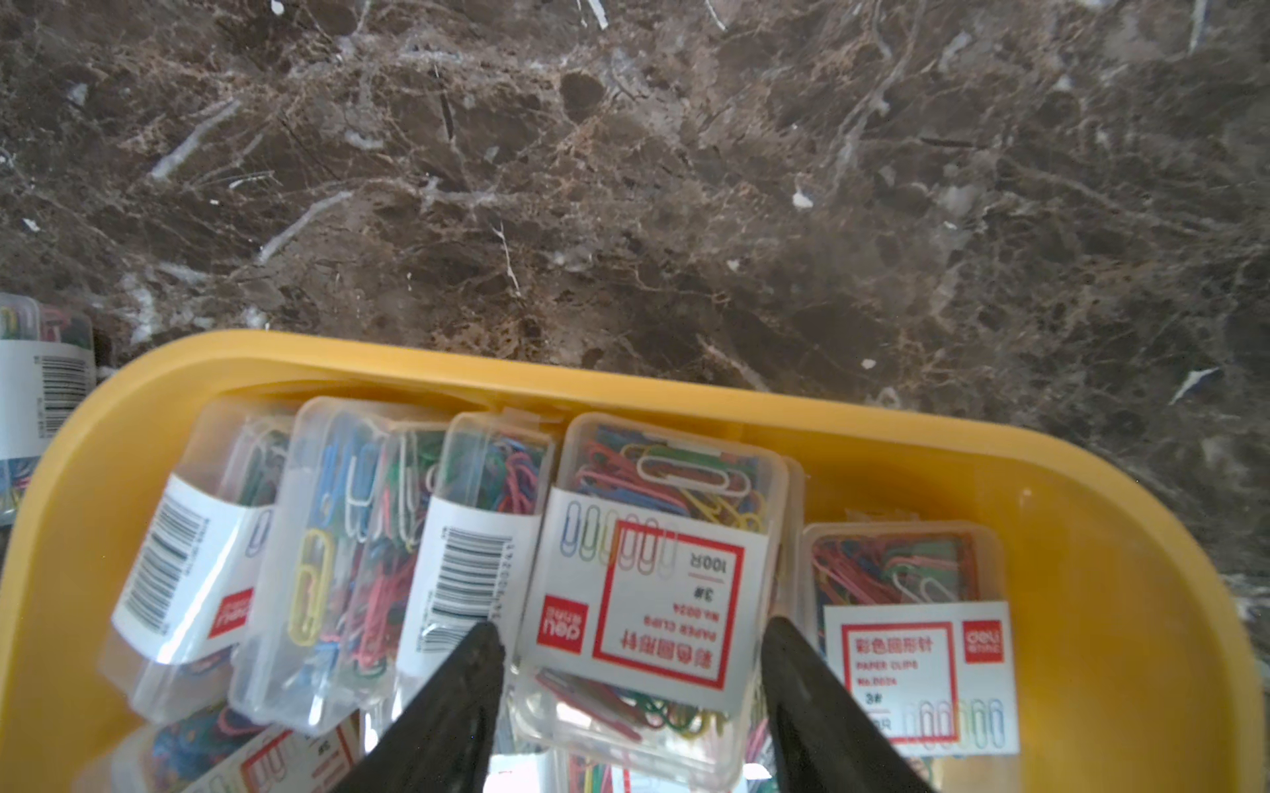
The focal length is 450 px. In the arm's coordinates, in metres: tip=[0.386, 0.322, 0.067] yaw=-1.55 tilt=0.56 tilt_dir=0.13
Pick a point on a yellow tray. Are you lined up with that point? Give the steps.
Yellow tray: at (1140, 684)
Spot straight below the gripper: (636, 647)
Error right in the picture ≈ 0.101 m
Error up in the picture ≈ -0.003 m
Picture right, in the arm's axes = (cos(yaw), sin(yaw)) = (cos(-1.55), sin(-1.55)) = (0.021, -1.000)
Picture up, in the arm's axes = (-sin(yaw), cos(yaw)) = (1.000, 0.021)
Move = error right × picture right + error up × picture up = 0.101 × (0.021, -1.000) + (-0.003) × (1.000, 0.021) = (-0.001, -0.101) m
Target = tip + move = (0.386, 0.322) + (-0.001, -0.101) = (0.385, 0.221) m
Distance to move = √((-0.001)² + (-0.101)²) = 0.101 m
Lined up (within 0.02 m)? 0.101 ≥ 0.02, so no
